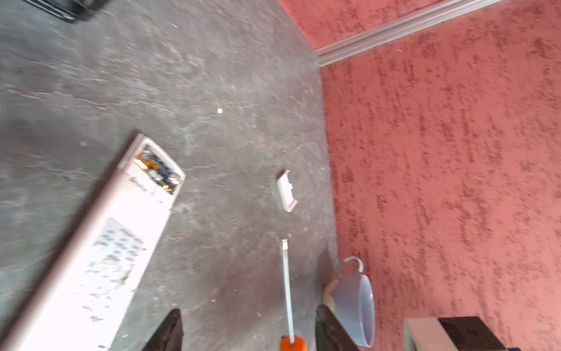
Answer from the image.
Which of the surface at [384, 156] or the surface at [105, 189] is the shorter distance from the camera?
The surface at [105, 189].
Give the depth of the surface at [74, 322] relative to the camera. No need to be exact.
14 centimeters.
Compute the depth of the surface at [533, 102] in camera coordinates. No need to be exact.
61 centimeters.
